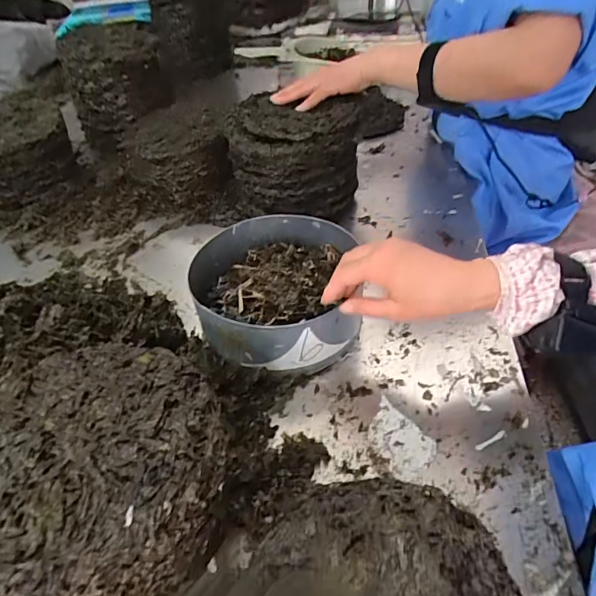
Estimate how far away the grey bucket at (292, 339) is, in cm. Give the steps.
Opposite edges: (198, 317), (362, 318)
Actual size ≈ 19.9 cm
Size in pixels = sqrt((362 - 198)^2 + (318 - 317)^2) = 164 px
Focal length ≈ 440 px
Distance = focal length * actual size / size in pixels = 440 * 19.9 / 164 = 53.4 cm
